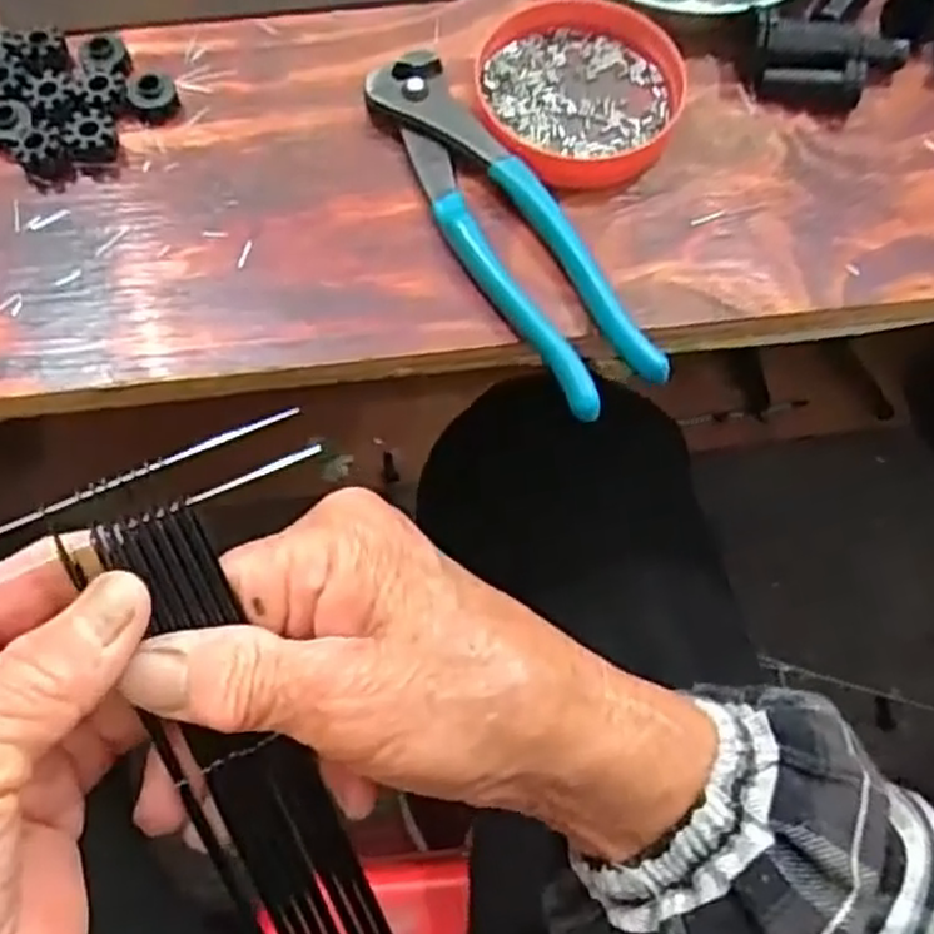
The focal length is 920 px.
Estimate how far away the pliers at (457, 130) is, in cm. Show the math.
Edge pixels: (369, 73), (599, 401)
Physical span parallel to the image plane ≈ 14.8 cm
Span in pixels = √((599 - 369)² + (401 - 73)²) = 401 px
Distance = focal length · physical span / span in pixels = 920 · 14.8 / 401 = 34.0 cm
